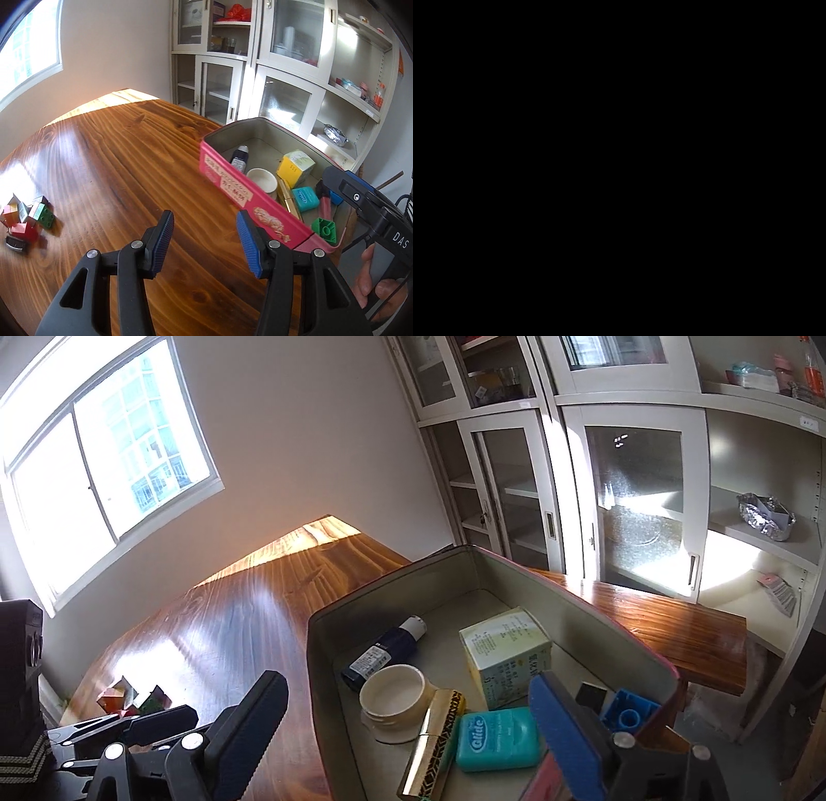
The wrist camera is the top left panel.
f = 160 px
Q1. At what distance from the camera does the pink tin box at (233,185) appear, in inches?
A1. 8.3 in

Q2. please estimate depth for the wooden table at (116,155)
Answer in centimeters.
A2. 29.0 cm

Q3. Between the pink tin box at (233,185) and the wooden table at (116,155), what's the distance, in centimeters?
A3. 23.8 cm

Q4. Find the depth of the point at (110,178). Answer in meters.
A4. 0.245 m

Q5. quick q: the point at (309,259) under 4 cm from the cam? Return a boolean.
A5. false

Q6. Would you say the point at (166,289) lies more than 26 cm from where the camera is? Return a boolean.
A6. false

